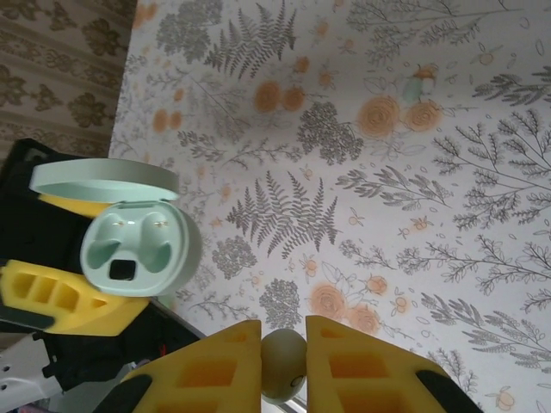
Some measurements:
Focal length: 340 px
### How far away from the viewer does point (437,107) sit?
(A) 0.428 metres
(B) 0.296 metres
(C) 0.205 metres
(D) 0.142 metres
(B)

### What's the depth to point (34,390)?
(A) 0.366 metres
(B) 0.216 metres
(A)

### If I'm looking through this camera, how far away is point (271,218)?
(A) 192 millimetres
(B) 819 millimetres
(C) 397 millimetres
(C)

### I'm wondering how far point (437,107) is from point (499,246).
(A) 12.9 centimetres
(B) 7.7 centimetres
(A)

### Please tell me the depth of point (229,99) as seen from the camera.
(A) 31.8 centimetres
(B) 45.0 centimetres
(B)

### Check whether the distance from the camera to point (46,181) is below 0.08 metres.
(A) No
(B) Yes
(A)

